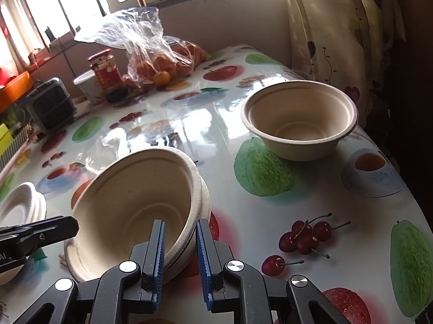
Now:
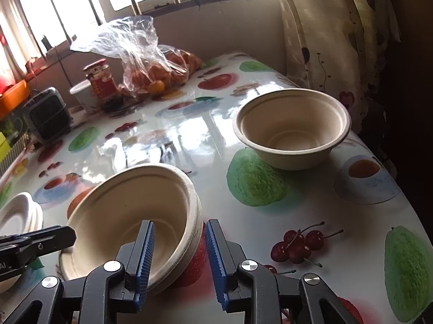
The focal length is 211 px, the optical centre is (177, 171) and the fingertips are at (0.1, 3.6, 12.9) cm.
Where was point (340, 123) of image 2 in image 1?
[348, 115]
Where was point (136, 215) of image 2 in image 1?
[141, 200]
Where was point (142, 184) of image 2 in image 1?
[146, 168]
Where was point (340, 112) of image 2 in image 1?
[348, 104]
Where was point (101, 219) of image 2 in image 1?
[104, 208]
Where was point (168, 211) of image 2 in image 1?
[174, 195]
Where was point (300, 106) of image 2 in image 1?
[307, 98]
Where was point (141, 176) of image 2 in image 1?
[145, 159]
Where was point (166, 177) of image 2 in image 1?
[171, 160]
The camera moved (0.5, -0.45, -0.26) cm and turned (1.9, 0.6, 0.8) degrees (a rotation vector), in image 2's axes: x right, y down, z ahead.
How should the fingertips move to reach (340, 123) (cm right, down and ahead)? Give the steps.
Match in image 1: (348, 115)
Lens distortion: too large to triangulate
Depth: about 16.1 cm
Right of the camera: about 16.4 cm
Down from the camera: about -4.9 cm
Offset = (right, down, depth) - fingertips = (16.4, -4.9, 16.1) - (0.1, 3.6, 12.9) = (16.3, -8.5, 3.2) cm
Would the fingertips close on that exact spot? no
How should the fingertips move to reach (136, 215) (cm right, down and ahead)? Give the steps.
Match in image 1: (141, 200)
Lens distortion: small
Corrected for the turn = (141, 200) rotated by (-1.9, -0.6, -0.8) degrees = (139, 208)
Parallax in y = 208 - 215 = -7 px, too small to triangulate
Depth: about 20.4 cm
Right of the camera: about -4.1 cm
Down from the camera: about 4.4 cm
Offset = (right, down, depth) - fingertips = (-4.1, 4.4, 20.4) - (0.1, 3.6, 12.9) = (-4.2, 0.8, 7.5) cm
Would the fingertips close on that exact spot? no
